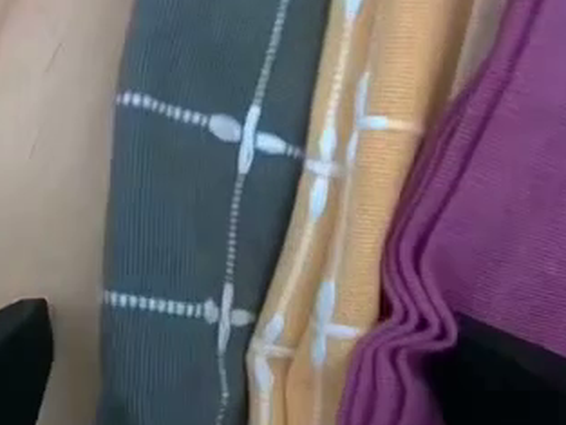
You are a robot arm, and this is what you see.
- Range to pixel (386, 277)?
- About 9.8 centimetres.
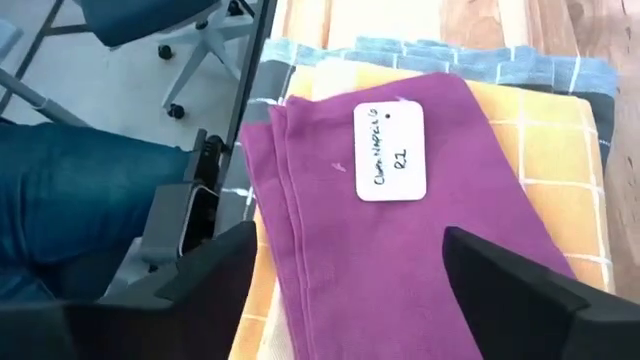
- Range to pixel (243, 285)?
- About 9.2 centimetres.
